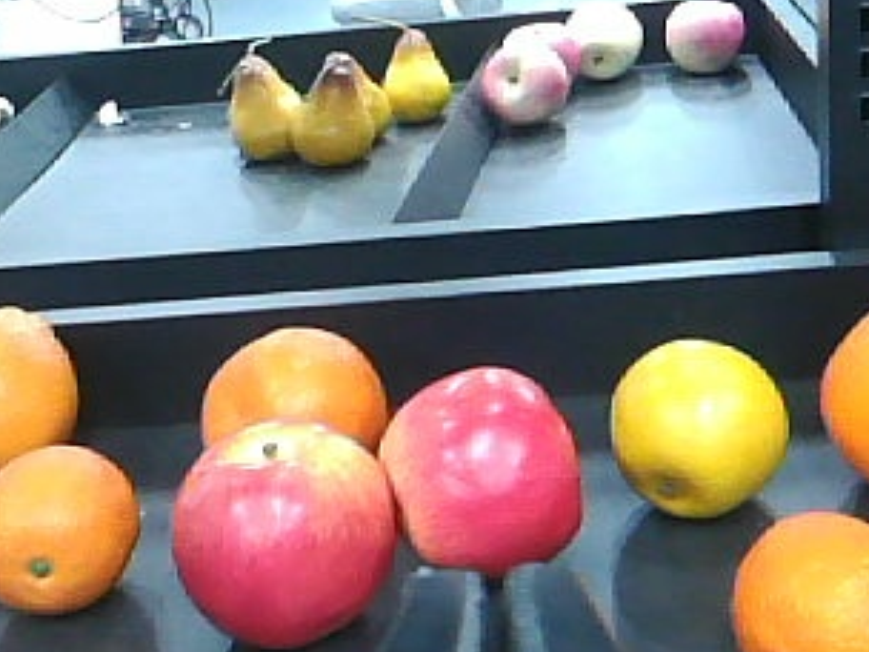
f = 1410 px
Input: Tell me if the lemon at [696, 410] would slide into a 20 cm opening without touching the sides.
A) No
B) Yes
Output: B
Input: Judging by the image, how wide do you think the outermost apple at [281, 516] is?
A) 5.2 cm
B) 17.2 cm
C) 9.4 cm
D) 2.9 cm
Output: C
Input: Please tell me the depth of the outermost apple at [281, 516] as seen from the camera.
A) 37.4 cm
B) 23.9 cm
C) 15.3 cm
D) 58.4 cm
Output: D
